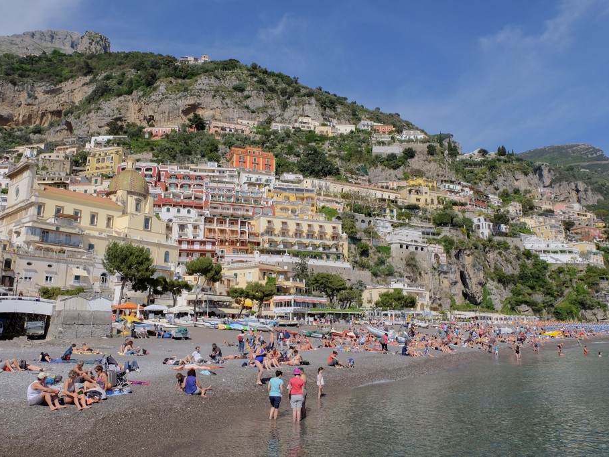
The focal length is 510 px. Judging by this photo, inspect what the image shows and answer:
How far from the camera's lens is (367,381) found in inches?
814

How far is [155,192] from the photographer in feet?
245

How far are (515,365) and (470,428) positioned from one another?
17.7 metres

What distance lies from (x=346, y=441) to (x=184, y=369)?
6.80 m

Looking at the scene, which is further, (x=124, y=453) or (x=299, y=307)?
(x=299, y=307)

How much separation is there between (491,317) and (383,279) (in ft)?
46.9

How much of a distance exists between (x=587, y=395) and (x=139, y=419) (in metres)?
17.3

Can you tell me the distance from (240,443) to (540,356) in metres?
31.4

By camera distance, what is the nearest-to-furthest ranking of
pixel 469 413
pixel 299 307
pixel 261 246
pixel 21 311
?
1. pixel 469 413
2. pixel 21 311
3. pixel 299 307
4. pixel 261 246

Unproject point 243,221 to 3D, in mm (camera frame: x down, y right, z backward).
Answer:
(-926, -8085, -67582)

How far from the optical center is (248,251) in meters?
64.4

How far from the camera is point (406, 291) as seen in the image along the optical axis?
60.7 metres

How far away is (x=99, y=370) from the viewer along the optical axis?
42.1 feet

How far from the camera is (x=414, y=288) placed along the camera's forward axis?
62.4 m

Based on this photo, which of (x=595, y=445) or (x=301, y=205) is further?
(x=301, y=205)

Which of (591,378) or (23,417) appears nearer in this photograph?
(23,417)

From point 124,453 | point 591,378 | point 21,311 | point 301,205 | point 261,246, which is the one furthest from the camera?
point 301,205

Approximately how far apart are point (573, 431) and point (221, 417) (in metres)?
9.77

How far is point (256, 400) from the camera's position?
1483cm

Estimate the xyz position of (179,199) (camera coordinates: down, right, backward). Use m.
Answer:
(-4.22, -18.08, -73.82)

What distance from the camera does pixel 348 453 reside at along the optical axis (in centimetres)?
1099

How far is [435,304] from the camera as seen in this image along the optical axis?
6530 cm

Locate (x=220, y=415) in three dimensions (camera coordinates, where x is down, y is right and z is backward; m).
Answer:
(4.72, -2.13, -12.83)
